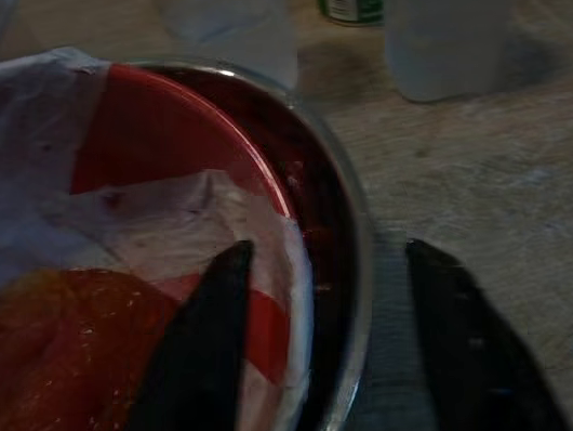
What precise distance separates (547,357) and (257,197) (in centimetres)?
12.3

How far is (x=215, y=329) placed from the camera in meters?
0.077

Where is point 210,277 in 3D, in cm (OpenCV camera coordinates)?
(-1.5, 1.2, 9.0)

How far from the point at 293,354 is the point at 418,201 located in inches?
5.27

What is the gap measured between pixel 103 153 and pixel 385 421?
0.463 feet

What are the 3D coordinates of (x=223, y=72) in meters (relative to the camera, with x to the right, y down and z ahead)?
(-0.022, -0.050, 0.153)

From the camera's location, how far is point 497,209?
0.642 ft

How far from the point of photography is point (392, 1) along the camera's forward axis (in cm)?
21.2

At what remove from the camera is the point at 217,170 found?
140mm

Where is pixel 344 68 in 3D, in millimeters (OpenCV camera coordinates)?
(37, -92, 275)

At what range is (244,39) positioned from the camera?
8.97 inches

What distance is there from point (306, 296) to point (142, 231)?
0.093 meters

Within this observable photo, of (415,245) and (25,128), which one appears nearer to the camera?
(415,245)

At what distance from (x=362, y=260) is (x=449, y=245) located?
0.097m

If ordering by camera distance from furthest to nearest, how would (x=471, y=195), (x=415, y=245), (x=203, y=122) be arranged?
1. (x=471, y=195)
2. (x=203, y=122)
3. (x=415, y=245)

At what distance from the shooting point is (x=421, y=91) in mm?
240

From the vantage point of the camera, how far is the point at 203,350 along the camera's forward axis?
0.074 m

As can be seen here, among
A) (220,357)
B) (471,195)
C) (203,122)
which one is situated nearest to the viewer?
(220,357)

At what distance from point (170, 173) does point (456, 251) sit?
4.83 inches

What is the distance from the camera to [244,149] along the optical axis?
0.398ft

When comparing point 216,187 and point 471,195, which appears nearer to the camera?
point 216,187

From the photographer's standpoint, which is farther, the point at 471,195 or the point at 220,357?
the point at 471,195

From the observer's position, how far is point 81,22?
1.226 feet
